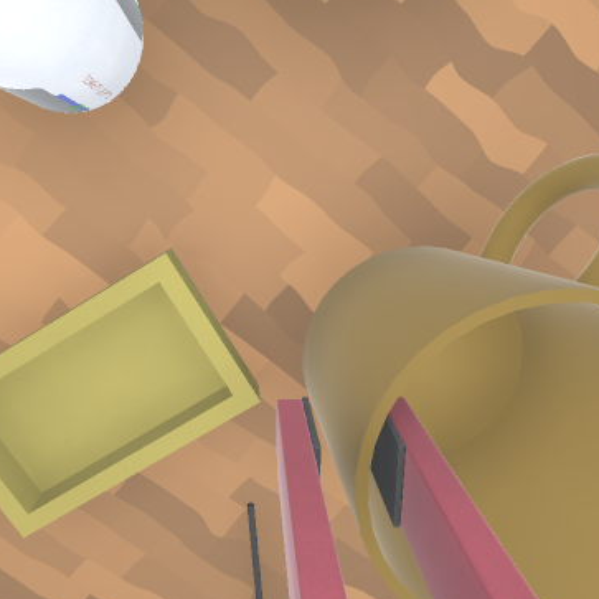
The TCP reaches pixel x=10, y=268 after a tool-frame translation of 4.5in to the left, 1.1in up and 2.7in forward.
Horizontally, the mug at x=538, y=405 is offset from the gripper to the right.
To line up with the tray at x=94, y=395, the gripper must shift left.
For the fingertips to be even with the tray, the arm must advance 2.5in.
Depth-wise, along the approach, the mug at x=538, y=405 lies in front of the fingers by 2.0in.
